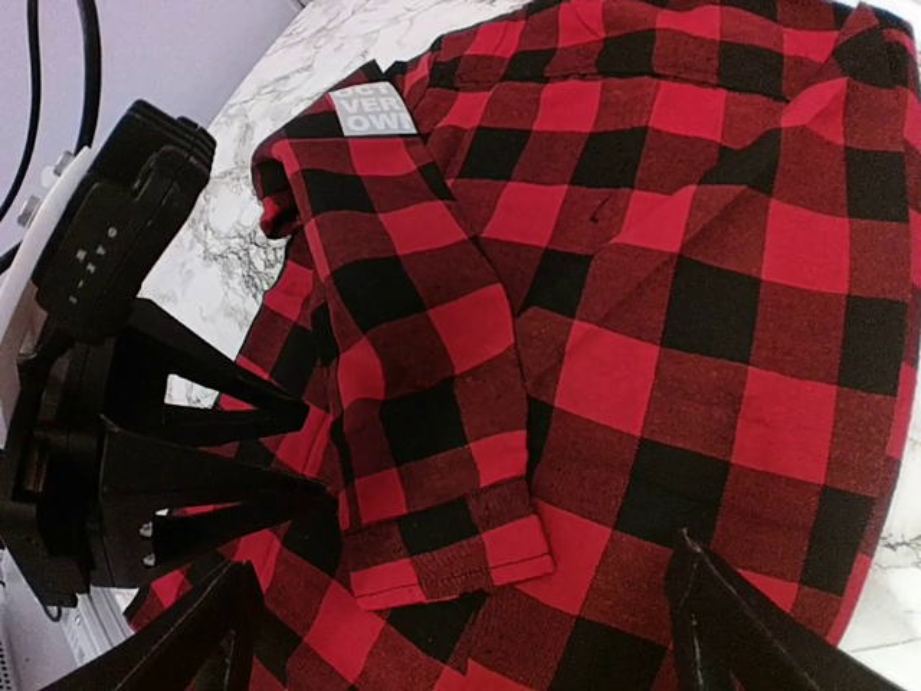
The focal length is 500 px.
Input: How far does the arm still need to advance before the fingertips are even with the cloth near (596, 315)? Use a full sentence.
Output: For the fingertips to be even with the cloth, the arm must advance 0.124 m.
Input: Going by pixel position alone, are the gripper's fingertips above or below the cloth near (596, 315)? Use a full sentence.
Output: In the frame, the gripper's fingertips are below the cloth near (596, 315).
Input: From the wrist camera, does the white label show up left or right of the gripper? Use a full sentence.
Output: Horizontally, the white label is offset from the gripper to the left.
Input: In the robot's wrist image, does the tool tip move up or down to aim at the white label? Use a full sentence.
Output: From the wrist cam's viewpoint, getting the tool on the white label means going up.
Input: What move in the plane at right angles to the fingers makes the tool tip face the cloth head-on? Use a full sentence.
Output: For the TCP to aim directly at the cloth, the required in-plane correction is 0.061 m to the right and 0.009 m up.
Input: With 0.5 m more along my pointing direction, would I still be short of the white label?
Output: no
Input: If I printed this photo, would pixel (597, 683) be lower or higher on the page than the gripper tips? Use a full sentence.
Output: In the photo, pixel (597, 683) appears lower than the gripper tips.
